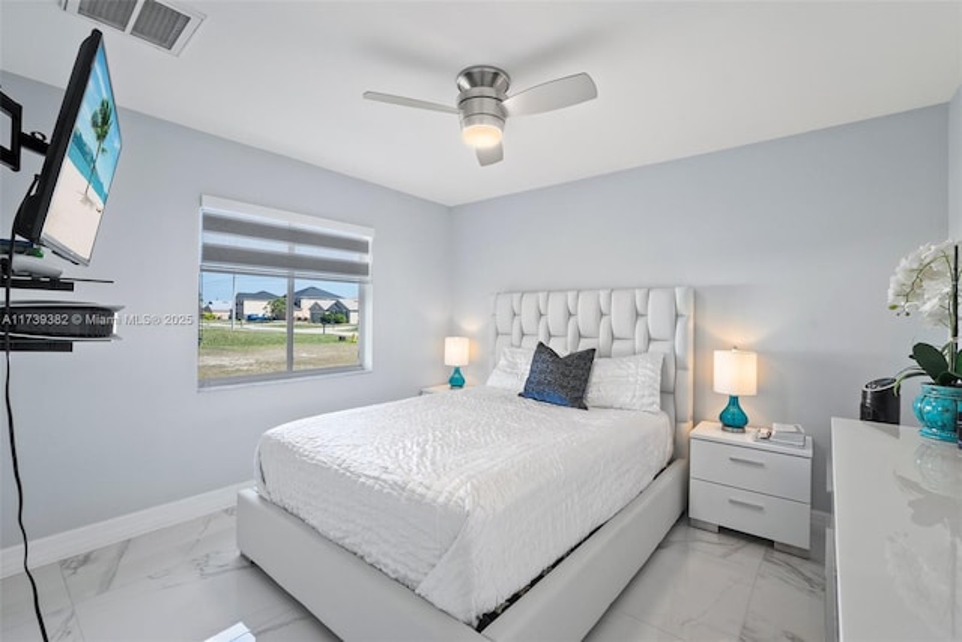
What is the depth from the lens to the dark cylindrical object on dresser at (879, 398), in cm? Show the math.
Edges: (884, 377), (884, 423)
True span across the view: about 19.7 cm
Span in the image = 423 - 377 = 46 px
Focal length: about 430 px
Depth = focal length * true span / span in the image = 430 * 19.7 / 46 = 184.2 cm
